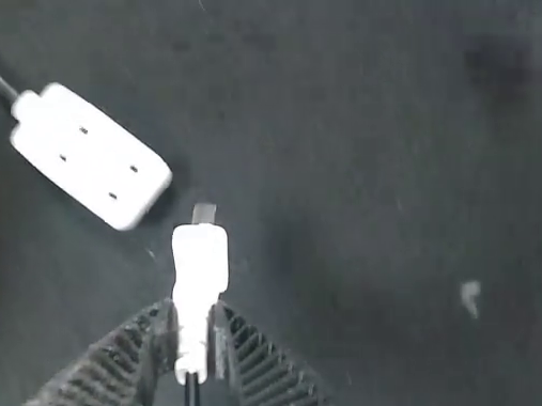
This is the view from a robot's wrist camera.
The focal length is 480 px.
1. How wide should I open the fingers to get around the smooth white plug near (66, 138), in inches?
1.1 in
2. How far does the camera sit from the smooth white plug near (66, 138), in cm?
16.3 cm
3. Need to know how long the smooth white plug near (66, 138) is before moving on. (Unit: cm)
5.9 cm
